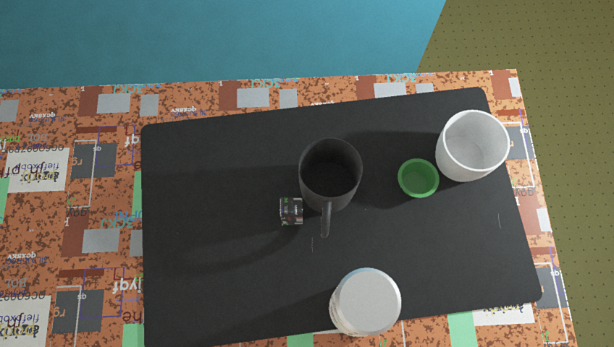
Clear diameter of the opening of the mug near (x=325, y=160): 3 inches
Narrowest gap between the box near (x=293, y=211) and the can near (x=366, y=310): 4 inches
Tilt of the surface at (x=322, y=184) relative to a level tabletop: 0°
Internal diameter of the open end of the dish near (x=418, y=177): 2 inches
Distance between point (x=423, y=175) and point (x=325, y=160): 5 inches
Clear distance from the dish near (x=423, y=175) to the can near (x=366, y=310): 5 inches
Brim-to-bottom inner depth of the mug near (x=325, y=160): 3 inches
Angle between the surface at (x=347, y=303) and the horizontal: 0°
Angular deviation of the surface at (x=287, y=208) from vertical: 88°
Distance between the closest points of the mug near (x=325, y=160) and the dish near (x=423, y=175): 2 inches
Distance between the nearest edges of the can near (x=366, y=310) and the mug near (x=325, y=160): 2 inches
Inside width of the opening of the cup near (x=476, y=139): 3 inches
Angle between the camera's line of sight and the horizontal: 71°
